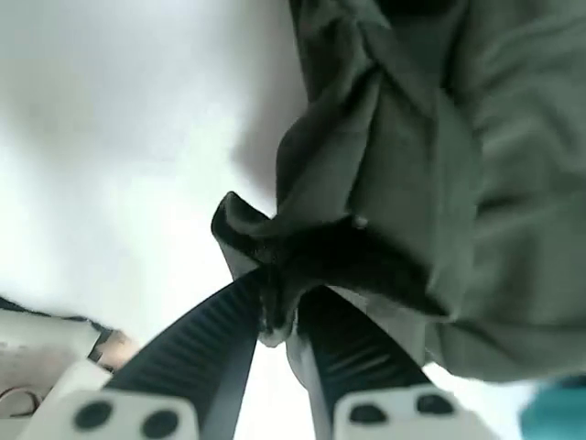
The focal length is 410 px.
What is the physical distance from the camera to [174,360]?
8.9 cm

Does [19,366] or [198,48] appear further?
[19,366]

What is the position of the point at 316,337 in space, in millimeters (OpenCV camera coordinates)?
(4, 29, 100)

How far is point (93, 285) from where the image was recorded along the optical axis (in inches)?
7.10

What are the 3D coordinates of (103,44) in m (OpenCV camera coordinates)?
(-0.060, -0.053, 0.126)

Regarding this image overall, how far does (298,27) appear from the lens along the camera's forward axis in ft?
0.380

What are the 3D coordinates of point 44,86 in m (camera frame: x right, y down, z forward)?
(-0.084, -0.044, 0.135)

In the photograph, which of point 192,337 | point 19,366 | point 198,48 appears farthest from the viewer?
point 19,366

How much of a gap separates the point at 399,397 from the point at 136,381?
51mm

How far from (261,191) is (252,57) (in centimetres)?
4.5

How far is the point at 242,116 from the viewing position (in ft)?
0.435

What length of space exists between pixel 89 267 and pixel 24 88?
0.074 meters

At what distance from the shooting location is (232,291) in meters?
0.115

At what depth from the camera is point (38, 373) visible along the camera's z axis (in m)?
0.195

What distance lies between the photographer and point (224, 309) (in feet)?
0.354

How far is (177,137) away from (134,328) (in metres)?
0.100

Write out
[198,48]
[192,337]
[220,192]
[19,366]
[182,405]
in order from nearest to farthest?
1. [182,405]
2. [192,337]
3. [198,48]
4. [220,192]
5. [19,366]

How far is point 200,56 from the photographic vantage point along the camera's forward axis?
124 millimetres

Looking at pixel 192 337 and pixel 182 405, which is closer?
pixel 182 405

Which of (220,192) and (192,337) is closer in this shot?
(192,337)

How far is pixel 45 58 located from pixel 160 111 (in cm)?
3.8

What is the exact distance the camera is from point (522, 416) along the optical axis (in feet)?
0.543

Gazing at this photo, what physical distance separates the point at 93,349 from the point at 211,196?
0.107 m
